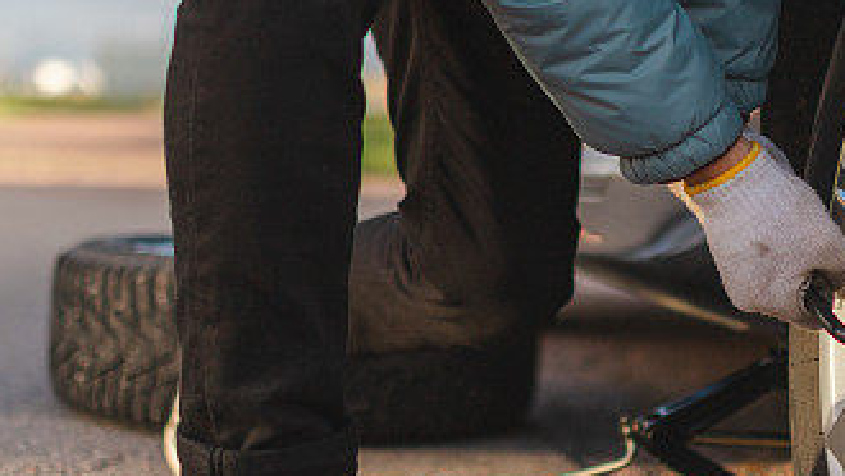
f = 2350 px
- sensor-to-white work glove distance: 166 centimetres
- depth of the black jeans: 161 centimetres
